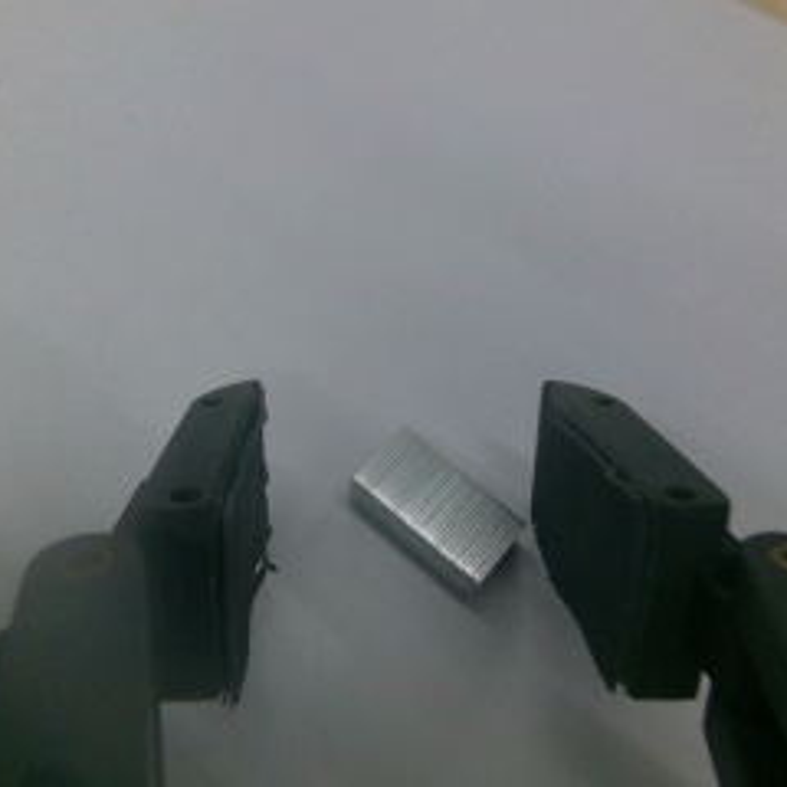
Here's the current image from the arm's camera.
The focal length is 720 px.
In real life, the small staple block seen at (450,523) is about 0.024 m long.
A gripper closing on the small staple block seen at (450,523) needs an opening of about 0.014 m.
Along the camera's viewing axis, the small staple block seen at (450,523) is 0.107 m out.
